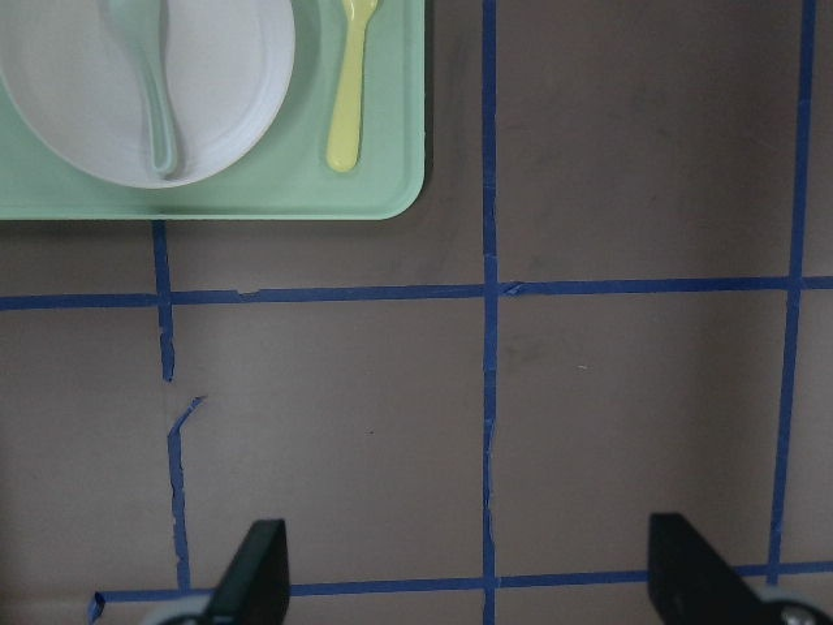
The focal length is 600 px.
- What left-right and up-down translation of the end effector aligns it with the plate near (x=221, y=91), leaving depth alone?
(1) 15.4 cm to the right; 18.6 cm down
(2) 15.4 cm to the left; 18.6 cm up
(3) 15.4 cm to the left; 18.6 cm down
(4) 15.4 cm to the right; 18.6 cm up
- (2) 15.4 cm to the left; 18.6 cm up
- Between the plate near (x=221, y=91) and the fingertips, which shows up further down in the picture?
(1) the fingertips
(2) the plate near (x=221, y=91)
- (1) the fingertips
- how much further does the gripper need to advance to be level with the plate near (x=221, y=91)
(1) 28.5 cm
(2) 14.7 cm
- (1) 28.5 cm
